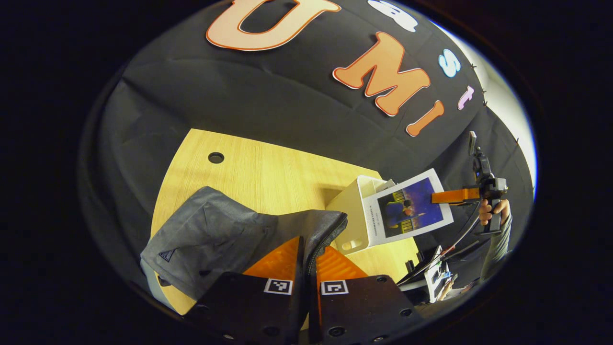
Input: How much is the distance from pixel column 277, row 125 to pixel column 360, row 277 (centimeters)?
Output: 59.7 centimetres.
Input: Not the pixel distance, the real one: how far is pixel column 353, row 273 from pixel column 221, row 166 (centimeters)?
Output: 51.8 centimetres.
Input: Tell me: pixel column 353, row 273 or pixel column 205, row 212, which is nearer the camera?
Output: Pixel column 353, row 273.
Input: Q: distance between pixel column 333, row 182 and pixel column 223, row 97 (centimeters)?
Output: 60.7 centimetres.
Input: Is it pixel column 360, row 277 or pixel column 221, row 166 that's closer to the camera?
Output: Pixel column 360, row 277.
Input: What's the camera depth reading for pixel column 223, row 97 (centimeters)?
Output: 39.9 centimetres.
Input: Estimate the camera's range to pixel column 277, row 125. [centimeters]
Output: 56.6 centimetres.
